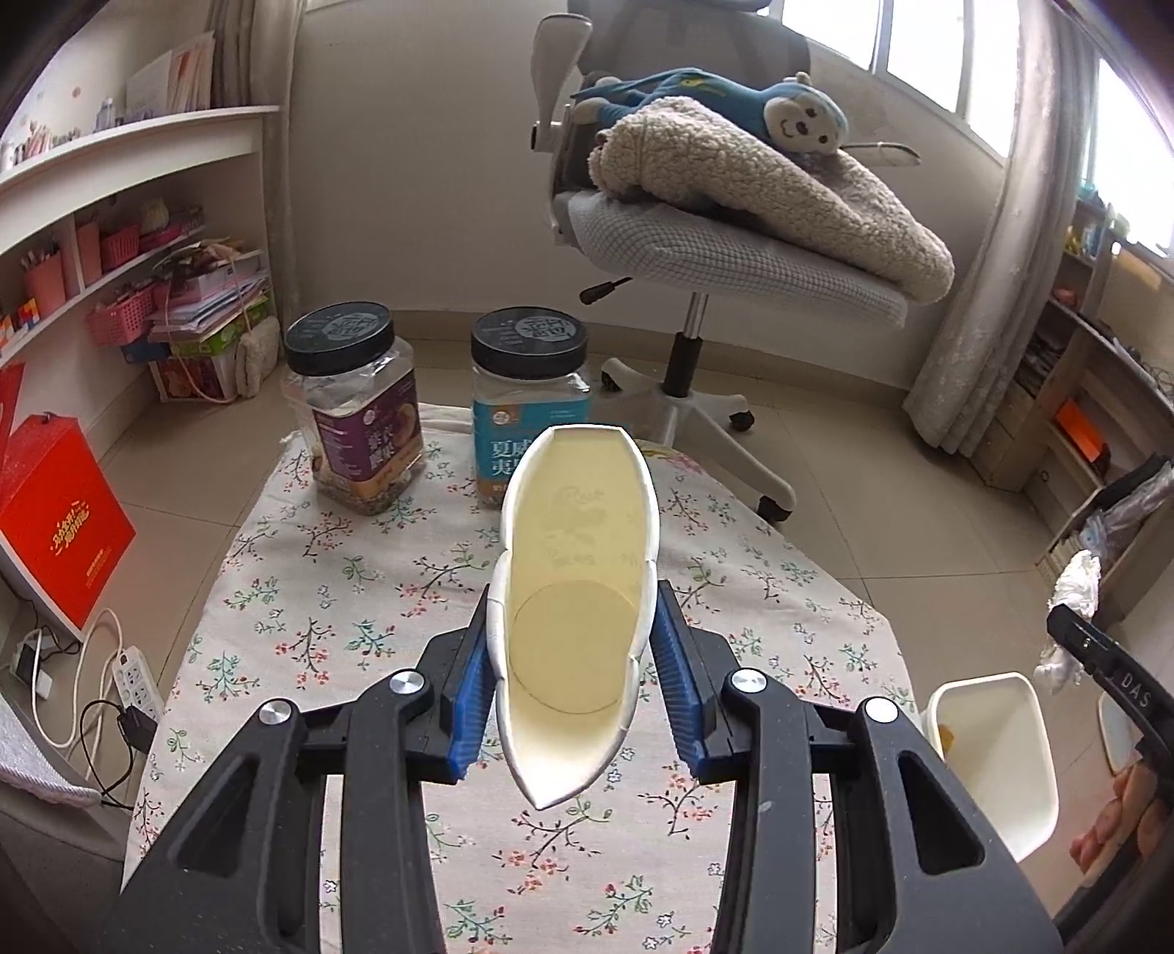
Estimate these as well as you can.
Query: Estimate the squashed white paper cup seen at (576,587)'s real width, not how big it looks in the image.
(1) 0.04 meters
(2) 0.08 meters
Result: 1
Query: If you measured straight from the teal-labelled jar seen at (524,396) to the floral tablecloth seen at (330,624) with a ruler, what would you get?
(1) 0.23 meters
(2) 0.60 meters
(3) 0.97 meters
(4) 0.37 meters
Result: 1
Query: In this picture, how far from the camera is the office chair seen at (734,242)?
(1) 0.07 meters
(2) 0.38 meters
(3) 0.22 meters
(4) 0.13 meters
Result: 2
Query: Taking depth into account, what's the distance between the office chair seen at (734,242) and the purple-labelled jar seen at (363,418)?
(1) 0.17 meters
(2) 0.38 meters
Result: 2
